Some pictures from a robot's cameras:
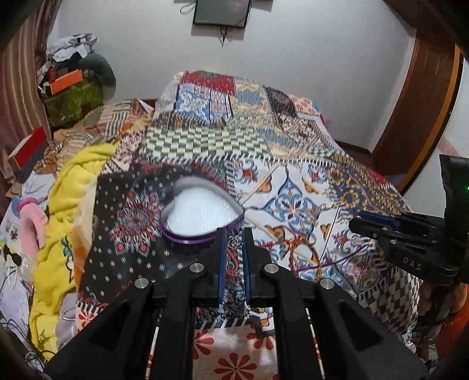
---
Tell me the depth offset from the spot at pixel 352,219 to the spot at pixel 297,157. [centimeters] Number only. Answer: 17.9
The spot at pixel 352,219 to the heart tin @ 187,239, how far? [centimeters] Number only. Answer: 18.4
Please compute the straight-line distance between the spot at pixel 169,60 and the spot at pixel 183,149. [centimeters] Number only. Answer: 134.3
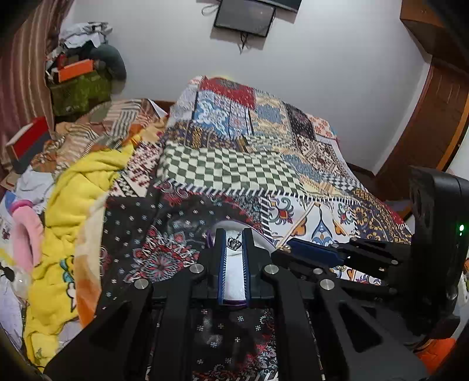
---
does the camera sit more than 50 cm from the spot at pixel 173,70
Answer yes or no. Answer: yes
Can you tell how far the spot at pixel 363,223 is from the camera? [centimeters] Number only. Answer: 30.3
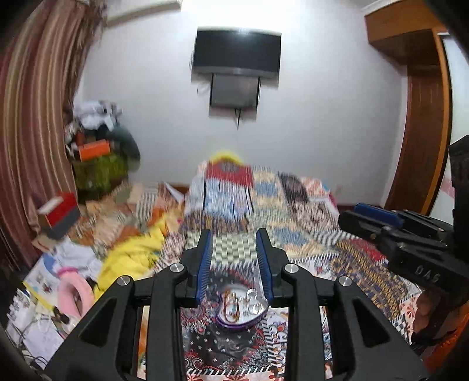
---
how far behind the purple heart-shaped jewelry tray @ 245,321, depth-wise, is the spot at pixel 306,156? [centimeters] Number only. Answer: 138.7
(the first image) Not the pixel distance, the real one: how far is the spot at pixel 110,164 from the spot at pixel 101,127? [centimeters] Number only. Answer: 67.9
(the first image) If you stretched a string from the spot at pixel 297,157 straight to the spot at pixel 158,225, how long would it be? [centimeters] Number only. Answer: 28.9
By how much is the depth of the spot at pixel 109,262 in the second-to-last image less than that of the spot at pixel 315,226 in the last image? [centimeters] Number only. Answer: 53.2
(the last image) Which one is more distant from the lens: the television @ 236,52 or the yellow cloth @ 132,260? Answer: television
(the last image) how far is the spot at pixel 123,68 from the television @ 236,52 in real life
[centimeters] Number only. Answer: 111.0
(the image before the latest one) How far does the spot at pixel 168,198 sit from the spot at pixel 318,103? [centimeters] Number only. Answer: 163.7
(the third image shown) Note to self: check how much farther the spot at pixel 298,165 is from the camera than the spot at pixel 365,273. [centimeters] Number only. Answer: 134.6
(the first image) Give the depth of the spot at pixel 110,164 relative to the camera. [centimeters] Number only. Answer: 27.9
